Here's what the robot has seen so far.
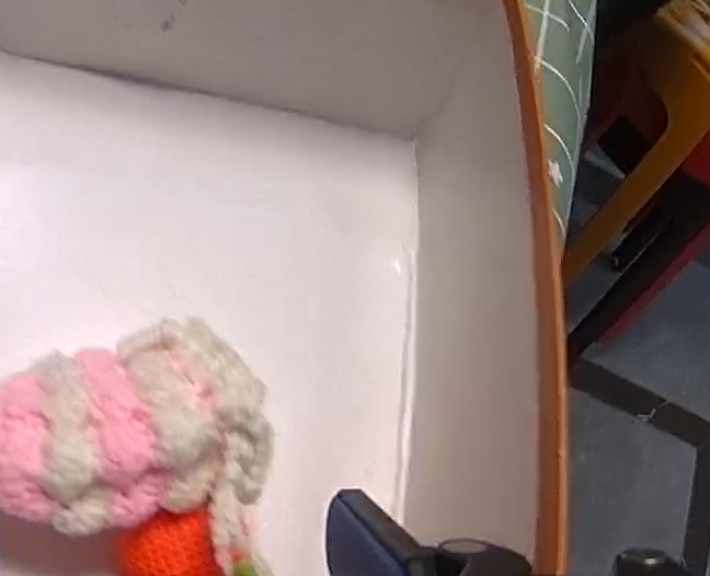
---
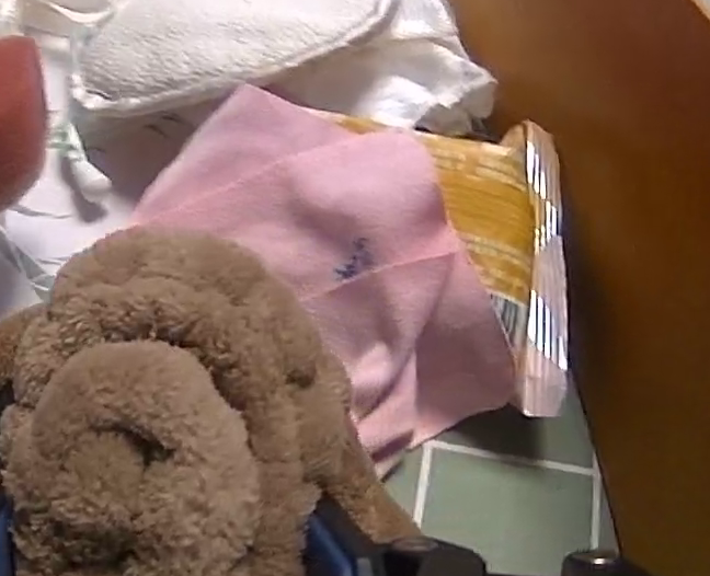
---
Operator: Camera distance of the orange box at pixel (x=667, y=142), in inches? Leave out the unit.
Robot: 7.3
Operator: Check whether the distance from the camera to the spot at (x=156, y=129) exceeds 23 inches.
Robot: Nope.
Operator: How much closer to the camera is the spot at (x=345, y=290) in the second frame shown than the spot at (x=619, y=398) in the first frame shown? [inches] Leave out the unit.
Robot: 42.9
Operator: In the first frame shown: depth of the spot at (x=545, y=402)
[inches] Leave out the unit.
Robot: 8.9
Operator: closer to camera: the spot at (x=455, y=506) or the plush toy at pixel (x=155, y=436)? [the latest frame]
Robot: plush toy at pixel (x=155, y=436)
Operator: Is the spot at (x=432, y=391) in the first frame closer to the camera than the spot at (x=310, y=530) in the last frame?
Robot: Nope.
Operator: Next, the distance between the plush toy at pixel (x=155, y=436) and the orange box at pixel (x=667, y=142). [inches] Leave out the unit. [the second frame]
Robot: 5.5
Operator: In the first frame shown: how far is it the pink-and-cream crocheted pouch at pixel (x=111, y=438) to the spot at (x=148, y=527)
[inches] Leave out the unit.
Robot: 1.4
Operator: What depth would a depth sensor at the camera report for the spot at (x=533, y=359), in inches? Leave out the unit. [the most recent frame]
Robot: 8.2
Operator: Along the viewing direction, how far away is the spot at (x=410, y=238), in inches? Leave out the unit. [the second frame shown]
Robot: 8.1
